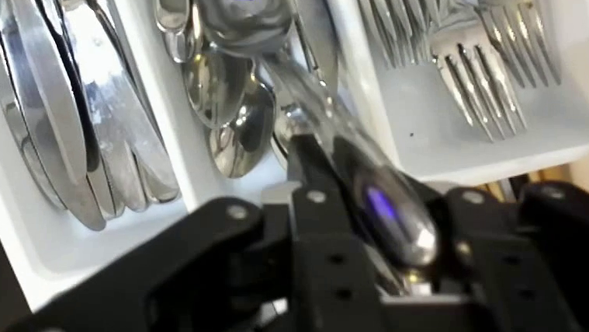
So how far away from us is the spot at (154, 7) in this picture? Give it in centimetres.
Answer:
25.7
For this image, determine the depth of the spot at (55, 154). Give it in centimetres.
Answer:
28.8
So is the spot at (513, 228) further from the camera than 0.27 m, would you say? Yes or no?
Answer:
no
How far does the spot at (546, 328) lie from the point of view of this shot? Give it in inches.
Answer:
3.3
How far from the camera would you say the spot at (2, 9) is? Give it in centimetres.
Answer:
26.5
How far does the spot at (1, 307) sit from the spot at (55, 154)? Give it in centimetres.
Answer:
11.0
